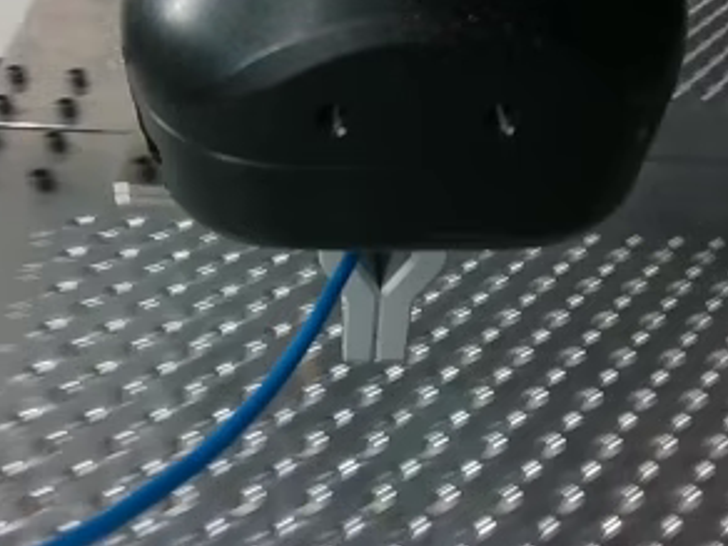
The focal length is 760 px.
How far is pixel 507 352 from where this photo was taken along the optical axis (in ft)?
0.934

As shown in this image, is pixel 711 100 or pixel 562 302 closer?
pixel 562 302

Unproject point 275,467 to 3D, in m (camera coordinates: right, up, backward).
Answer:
(-0.027, -0.061, -0.232)

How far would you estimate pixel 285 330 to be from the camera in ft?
0.911

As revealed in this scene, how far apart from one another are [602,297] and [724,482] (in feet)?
0.288

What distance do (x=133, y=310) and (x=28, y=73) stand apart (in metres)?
0.186

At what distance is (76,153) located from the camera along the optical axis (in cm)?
34.3

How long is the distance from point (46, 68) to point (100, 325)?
195 mm

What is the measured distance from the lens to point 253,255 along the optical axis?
0.306m

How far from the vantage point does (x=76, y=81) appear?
387mm

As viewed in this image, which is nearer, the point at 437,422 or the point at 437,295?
the point at 437,422

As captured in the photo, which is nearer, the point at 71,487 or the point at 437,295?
the point at 71,487

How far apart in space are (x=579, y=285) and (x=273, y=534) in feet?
0.564

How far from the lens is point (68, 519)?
0.208m

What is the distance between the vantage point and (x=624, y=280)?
327 millimetres

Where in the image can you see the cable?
(208, 452)

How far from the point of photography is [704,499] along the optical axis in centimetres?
24.8

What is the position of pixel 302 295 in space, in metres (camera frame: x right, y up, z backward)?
(-0.024, -0.009, -0.293)
